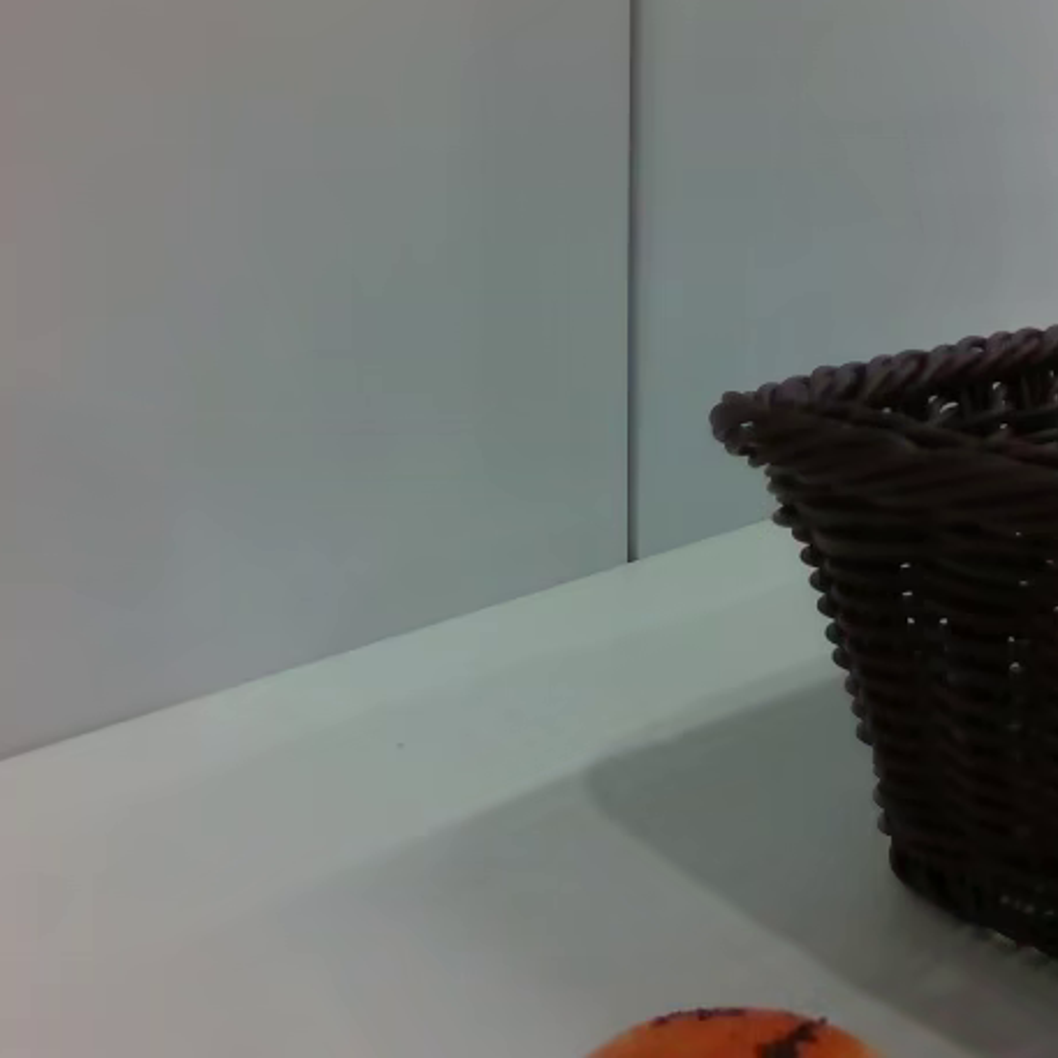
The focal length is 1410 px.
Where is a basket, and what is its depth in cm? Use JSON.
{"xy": [987, 496], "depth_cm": 34.2}
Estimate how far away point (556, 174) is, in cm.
59.8
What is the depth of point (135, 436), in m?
0.53
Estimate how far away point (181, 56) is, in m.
0.50
